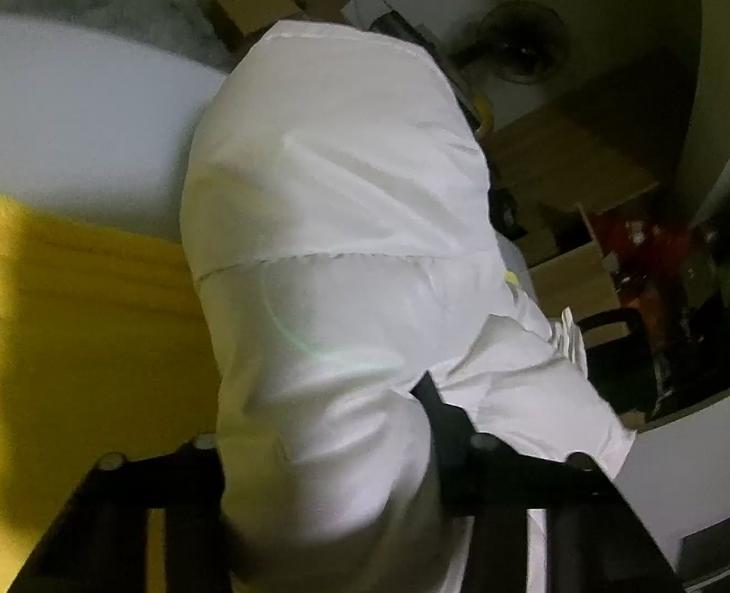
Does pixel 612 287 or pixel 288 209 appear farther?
pixel 612 287

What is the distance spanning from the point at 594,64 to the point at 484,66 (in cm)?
97.0

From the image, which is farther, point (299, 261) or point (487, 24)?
point (487, 24)

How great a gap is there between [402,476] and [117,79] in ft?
0.730

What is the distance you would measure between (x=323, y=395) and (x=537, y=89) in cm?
229.6

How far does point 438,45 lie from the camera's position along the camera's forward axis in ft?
3.829

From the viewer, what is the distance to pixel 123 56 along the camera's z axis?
0.122 m

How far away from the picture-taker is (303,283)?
8.1cm

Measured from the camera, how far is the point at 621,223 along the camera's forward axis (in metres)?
1.396

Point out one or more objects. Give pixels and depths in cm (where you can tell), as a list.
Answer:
- yellow cloth (51, 315)
- white puffy jacket (342, 228): 8.8 cm
- fan (523, 41): 99.1 cm

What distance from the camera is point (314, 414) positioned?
0.070 metres

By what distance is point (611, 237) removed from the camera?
4.630 feet

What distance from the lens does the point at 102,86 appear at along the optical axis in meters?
0.111

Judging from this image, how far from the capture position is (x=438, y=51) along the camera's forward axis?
1084 millimetres

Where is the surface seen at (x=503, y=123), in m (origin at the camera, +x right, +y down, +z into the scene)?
(0.946, -1.152, 1.931)

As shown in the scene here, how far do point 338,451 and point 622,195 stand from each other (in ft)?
6.979

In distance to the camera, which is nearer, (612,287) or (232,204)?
(232,204)

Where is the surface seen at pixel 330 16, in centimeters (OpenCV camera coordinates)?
(-9.8, -88.7, 79.9)
